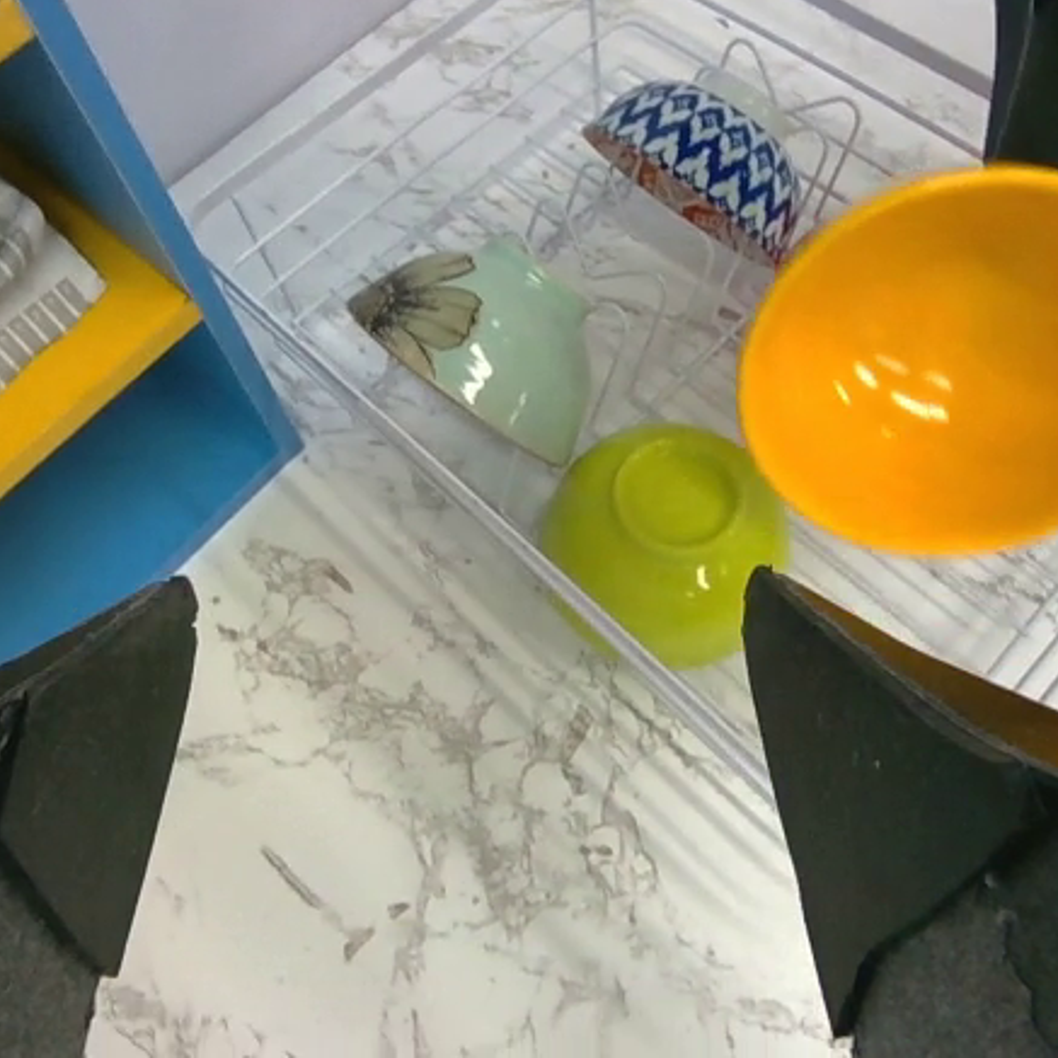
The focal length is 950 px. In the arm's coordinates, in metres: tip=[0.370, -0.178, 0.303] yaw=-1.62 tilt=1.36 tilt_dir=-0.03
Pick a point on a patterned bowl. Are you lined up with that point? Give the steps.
Patterned bowl: pixel (671, 136)
Where the gripper would land if it went straight down: (548, 834)
Gap right in the picture ~ 0.069 m
Gap up in the picture ~ 0.270 m
Picture right, in the arm's axes = (cos(yaw), sin(yaw)) = (cos(-1.62), sin(-1.62)) = (-0.049, -0.999)
Picture up, in the arm's axes = (-sin(yaw), cos(yaw)) = (0.999, -0.049)
Move = gap right * picture right + gap up * picture up = 0.069 * (-0.049, -0.999) + 0.270 * (0.999, -0.049) = (0.266, -0.082) m
Target = tip + move = (0.370, -0.178) + (0.266, -0.082) = (0.636, -0.260) m
Distance to move = sqrt(0.266**2 + (-0.082)**2) = 0.278 m
Lined up (within 0.02 m)? 0.278 >= 0.02, so no
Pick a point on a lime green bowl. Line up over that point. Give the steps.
Lime green bowl: pixel (662, 524)
Where the gripper would land if it went straight down: (548, 834)
Gap right in the picture ~ 0.053 m
Gap up in the picture ~ 0.105 m
Picture right, in the arm's axes = (cos(yaw), sin(yaw)) = (cos(-1.62), sin(-1.62)) = (-0.049, -0.999)
Picture up, in the arm's axes = (-sin(yaw), cos(yaw)) = (0.999, -0.049)
Move = gap right * picture right + gap up * picture up = 0.053 * (-0.049, -0.999) + 0.105 * (0.999, -0.049) = (0.102, -0.058) m
Target = tip + move = (0.370, -0.178) + (0.102, -0.058) = (0.472, -0.236) m
Distance to move = sqrt(0.102**2 + (-0.058)**2) = 0.117 m
Lined up before the move (within 0.02 m)? 0.117 >= 0.02, so no
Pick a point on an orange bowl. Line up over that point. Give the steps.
Orange bowl: pixel (952, 386)
Where the gripper would land if it went straight down: (548, 834)
Gap right in the picture ~ 0.135 m
Gap up in the picture ~ 0.106 m
Picture right, in the arm's axes = (cos(yaw), sin(yaw)) = (cos(-1.62), sin(-1.62)) = (-0.049, -0.999)
Picture up, in the arm's axes = (-sin(yaw), cos(yaw)) = (0.999, -0.049)
Move = gap right * picture right + gap up * picture up = 0.135 * (-0.049, -0.999) + 0.106 * (0.999, -0.049) = (0.099, -0.140) m
Target = tip + move = (0.370, -0.178) + (0.099, -0.140) = (0.469, -0.318) m
Distance to move = sqrt(0.099**2 + (-0.140)**2) = 0.171 m
Lined up before the move (within 0.02 m)? 0.171 >= 0.02, so no
